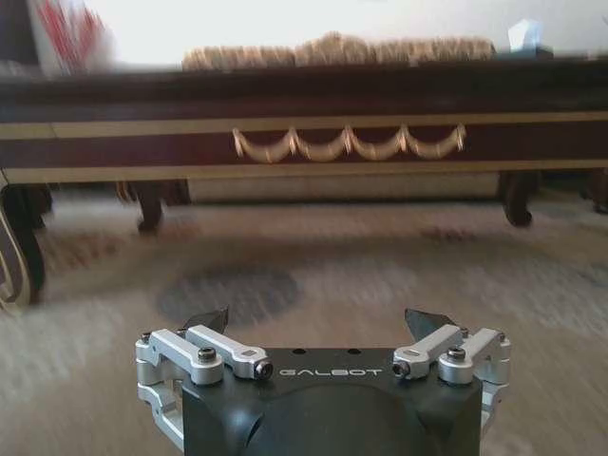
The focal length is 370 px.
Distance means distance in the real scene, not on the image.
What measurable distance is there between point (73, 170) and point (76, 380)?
1.369ft

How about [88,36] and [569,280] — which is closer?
[569,280]

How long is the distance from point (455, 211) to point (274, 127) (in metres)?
1.318

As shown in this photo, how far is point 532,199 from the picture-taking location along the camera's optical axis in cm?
198.4

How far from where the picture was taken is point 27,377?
0.622 m

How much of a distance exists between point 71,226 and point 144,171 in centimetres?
114.1

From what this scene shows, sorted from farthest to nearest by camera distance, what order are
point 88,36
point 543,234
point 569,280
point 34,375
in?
point 88,36, point 543,234, point 569,280, point 34,375

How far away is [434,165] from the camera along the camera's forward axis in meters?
0.742

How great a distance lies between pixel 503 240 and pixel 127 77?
123.5cm

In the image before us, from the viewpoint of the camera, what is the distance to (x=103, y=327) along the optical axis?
78.2 centimetres

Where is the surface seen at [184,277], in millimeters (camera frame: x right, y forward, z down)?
(-321, 1042, 133)

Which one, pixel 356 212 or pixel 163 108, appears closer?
pixel 163 108

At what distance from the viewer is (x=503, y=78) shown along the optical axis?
676 millimetres

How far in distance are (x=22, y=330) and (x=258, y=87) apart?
70.2 cm

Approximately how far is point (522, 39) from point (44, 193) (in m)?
1.847

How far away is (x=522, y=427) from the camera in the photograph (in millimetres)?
492

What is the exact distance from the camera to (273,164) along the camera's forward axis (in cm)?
75.3

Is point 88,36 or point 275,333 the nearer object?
point 275,333

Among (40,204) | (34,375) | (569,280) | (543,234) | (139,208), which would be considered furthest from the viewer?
(139,208)

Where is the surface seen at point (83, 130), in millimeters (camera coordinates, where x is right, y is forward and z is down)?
(-434, 741, -201)

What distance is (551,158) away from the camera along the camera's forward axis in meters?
0.730

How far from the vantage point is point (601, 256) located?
3.609ft

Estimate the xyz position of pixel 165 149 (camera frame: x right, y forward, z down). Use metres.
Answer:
(-0.269, 0.749, -0.163)
